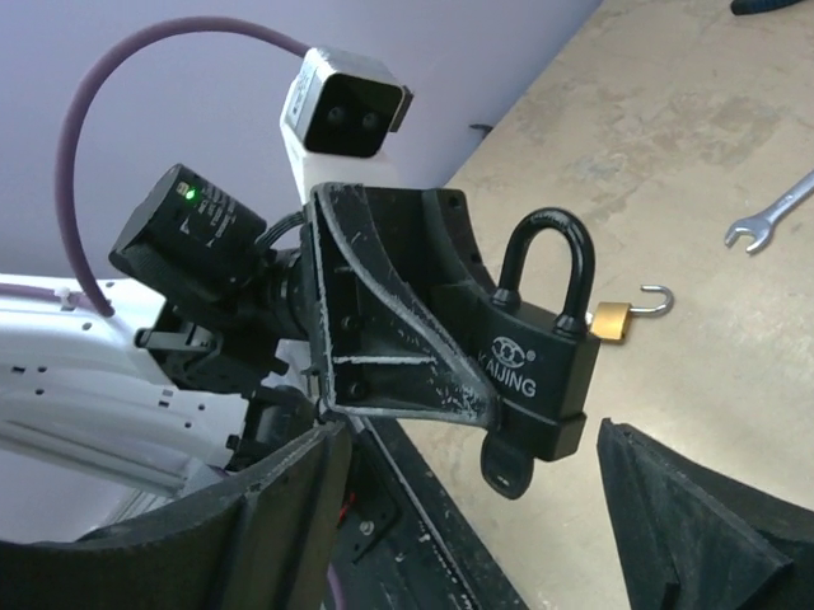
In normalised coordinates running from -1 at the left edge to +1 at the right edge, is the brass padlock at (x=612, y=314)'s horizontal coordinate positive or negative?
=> Positive
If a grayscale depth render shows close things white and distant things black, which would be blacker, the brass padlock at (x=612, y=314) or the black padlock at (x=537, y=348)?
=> The brass padlock
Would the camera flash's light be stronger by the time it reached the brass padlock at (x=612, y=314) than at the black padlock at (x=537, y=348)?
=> No
